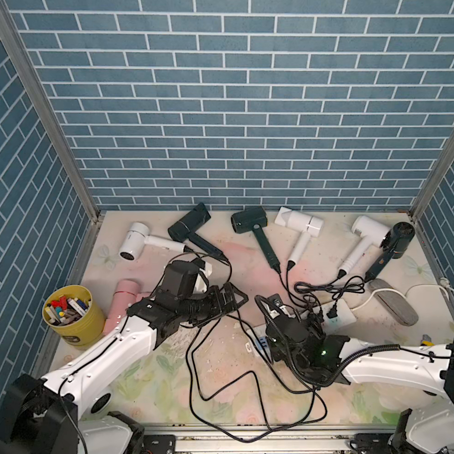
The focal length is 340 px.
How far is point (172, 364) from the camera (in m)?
0.884
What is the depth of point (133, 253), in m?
1.065
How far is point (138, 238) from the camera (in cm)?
109.1
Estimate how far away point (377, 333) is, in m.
0.949
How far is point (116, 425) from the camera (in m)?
0.628
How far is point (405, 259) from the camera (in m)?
1.109
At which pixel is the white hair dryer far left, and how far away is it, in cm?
(135, 238), 109.3 cm
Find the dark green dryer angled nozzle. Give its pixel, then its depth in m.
(185, 229), 1.114 m
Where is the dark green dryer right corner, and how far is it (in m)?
(394, 243), 1.068 m
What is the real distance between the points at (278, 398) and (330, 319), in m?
0.249
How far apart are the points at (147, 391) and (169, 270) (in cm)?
38.7
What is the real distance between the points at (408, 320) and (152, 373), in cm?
70.5
